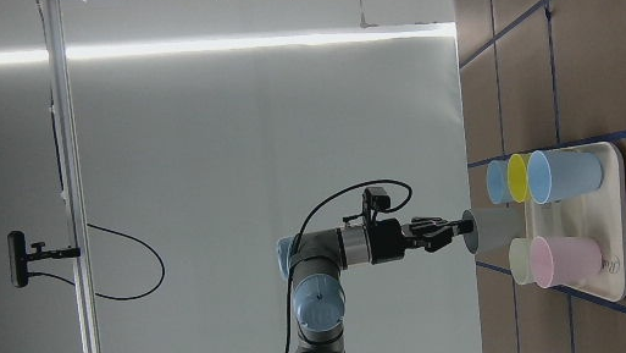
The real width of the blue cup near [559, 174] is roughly 6.7 centimeters.
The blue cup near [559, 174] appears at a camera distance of 78.7 centimeters.
